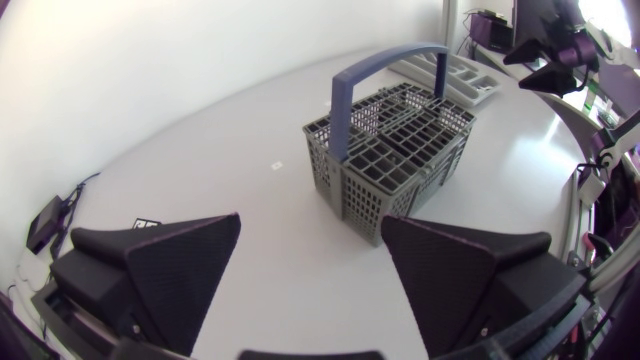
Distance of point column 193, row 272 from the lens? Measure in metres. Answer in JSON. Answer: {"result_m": 0.062}
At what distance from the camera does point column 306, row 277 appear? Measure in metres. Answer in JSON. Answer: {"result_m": 0.262}
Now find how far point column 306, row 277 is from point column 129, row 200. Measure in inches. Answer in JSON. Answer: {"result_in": 16.9}
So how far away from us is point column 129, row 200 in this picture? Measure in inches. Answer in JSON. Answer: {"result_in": 15.3}
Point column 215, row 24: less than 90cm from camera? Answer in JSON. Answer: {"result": true}
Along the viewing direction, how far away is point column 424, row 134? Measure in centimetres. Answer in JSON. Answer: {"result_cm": 25.1}
